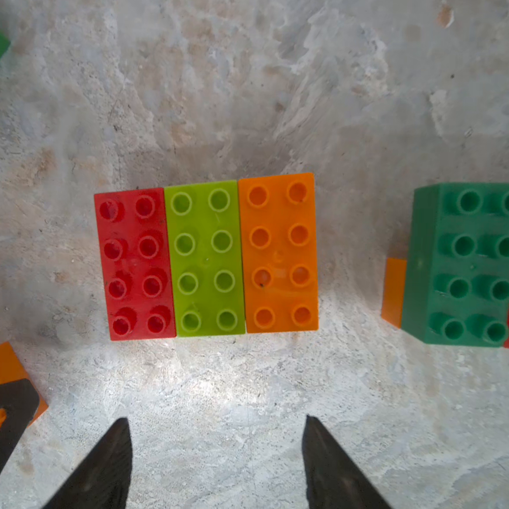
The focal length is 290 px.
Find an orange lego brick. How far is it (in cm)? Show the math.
Pixel: (276, 199)
Edge pixels: (243, 255), (316, 251)
Apparent size = sqrt((316 - 243)^2 + (255 - 251)^2) = 73 px
Physical size ≈ 3.1 cm
Distance from the camera = focal length * physical size / apparent size = 290 * 3.1 / 73 = 12.3 cm
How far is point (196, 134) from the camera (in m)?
0.165
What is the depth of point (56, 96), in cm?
17.0
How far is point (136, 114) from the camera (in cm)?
16.7
